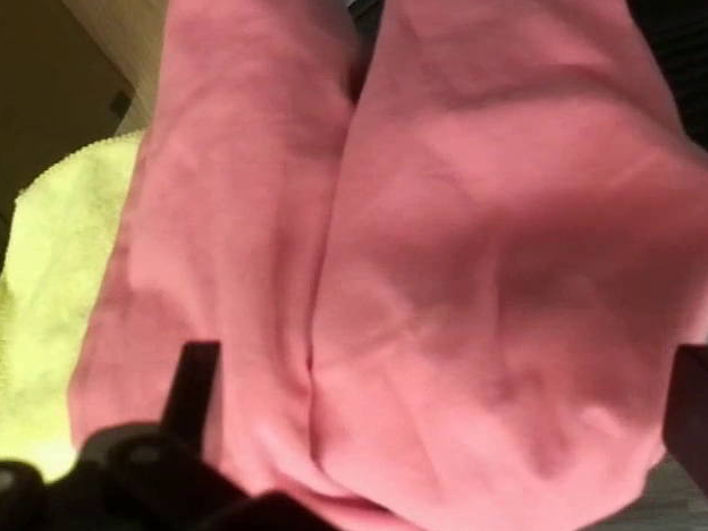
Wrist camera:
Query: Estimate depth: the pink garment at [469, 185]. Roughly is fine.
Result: Roughly 0.21 m.
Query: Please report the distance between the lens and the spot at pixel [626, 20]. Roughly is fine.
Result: Roughly 0.24 m.
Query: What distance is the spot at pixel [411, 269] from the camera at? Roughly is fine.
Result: Roughly 0.20 m.
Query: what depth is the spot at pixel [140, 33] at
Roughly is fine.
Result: Roughly 0.54 m.
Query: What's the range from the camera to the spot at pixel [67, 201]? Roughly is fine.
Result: Roughly 0.33 m.
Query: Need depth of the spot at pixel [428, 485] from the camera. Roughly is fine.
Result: Roughly 0.21 m.
